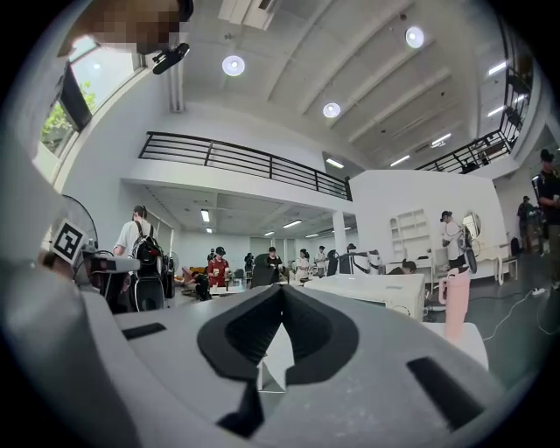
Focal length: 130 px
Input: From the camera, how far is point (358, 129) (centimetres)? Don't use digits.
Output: four hundred sixty-nine centimetres
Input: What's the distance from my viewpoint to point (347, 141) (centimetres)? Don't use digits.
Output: five hundred forty-one centimetres
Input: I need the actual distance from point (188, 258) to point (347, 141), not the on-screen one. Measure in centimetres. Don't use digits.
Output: nine hundred fifty-three centimetres
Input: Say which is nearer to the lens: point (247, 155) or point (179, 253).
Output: point (247, 155)
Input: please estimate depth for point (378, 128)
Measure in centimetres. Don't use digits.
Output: four hundred twenty-seven centimetres
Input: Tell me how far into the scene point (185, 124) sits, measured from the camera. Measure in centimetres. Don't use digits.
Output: two hundred fifty-four centimetres
